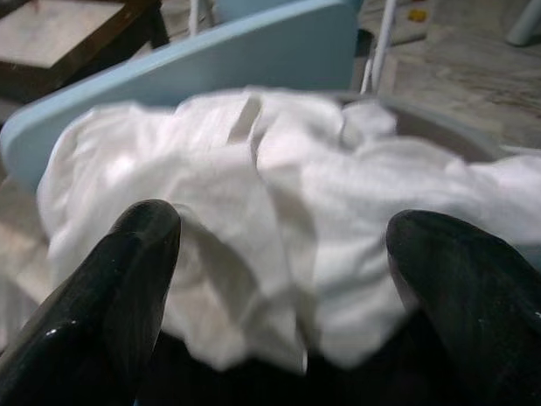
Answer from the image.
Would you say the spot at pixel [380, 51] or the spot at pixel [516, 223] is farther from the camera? The spot at pixel [380, 51].
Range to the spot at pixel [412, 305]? Close to 10.2 cm.
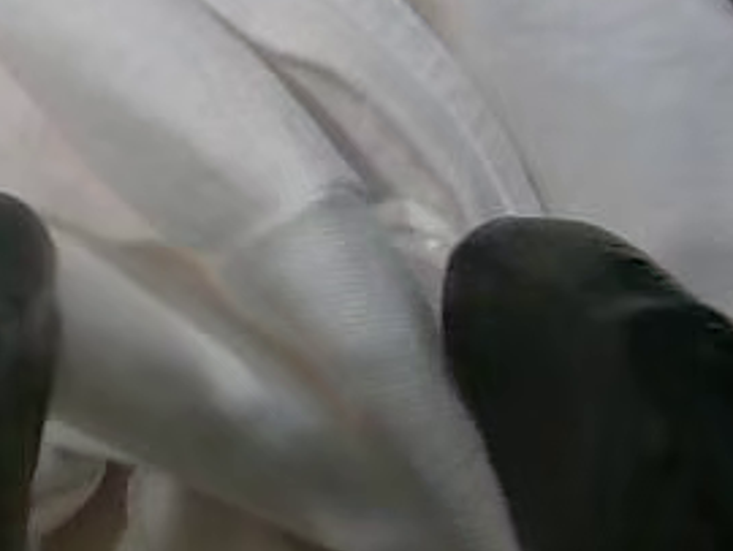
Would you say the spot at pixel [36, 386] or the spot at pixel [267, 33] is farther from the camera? The spot at pixel [267, 33].
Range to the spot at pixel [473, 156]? Close to 12.2 cm.
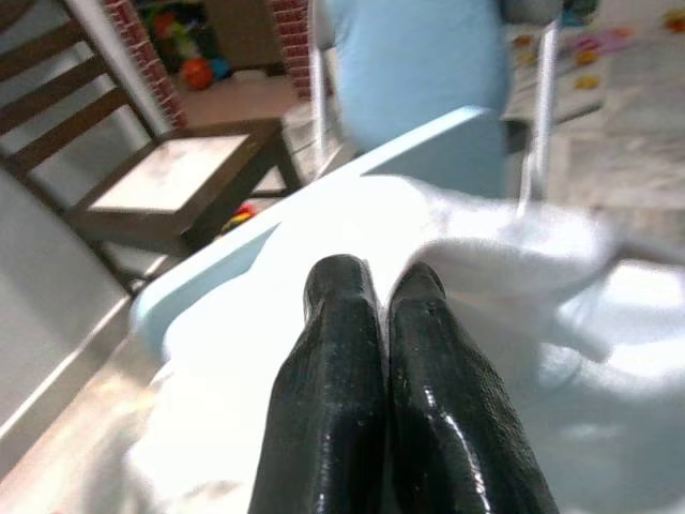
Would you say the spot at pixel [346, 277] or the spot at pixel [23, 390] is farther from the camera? The spot at pixel [23, 390].
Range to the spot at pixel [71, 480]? Close to 91.8 cm.
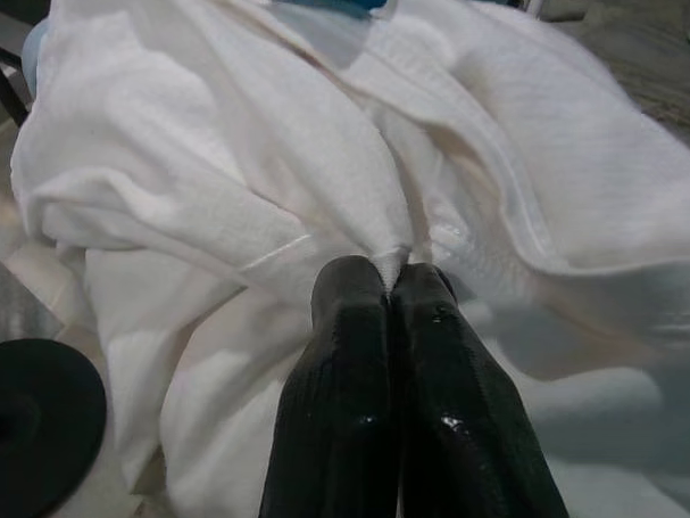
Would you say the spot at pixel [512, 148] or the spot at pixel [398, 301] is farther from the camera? The spot at pixel [512, 148].
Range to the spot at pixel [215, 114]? Close to 13.9 cm.
